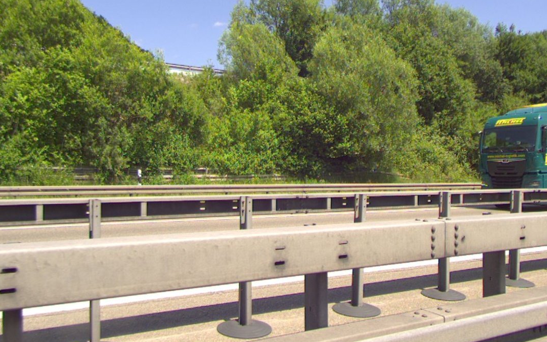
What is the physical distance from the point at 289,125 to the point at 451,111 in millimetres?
15554

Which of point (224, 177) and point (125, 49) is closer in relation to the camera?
point (125, 49)

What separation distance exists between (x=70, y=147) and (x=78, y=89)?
2458mm

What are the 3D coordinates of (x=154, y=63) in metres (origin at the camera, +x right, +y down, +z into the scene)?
(-5.47, -4.75, 22.79)

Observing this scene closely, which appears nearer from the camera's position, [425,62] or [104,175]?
[104,175]

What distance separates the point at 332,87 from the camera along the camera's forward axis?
2804 centimetres

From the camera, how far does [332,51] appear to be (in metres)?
28.2

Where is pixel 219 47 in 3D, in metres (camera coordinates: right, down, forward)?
(-3.56, -7.72, 32.63)

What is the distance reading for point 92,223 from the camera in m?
3.88

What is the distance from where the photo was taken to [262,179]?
2604 centimetres

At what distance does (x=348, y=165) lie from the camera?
3116 cm

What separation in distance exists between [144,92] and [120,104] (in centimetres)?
129

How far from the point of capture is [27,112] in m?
21.1

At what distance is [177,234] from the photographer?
33.2ft

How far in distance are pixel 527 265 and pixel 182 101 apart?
1899 cm

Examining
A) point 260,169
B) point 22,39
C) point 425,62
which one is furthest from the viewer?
point 425,62

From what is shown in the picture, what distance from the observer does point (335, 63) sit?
2823 centimetres

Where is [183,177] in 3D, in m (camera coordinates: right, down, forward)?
(-4.19, 0.30, 23.21)

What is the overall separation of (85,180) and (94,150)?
159 inches

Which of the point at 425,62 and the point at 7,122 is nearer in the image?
the point at 7,122

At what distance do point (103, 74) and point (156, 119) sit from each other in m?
3.05

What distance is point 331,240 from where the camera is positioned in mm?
5419

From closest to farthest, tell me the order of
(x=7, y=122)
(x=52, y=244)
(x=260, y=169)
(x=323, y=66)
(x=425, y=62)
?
(x=52, y=244), (x=7, y=122), (x=260, y=169), (x=323, y=66), (x=425, y=62)
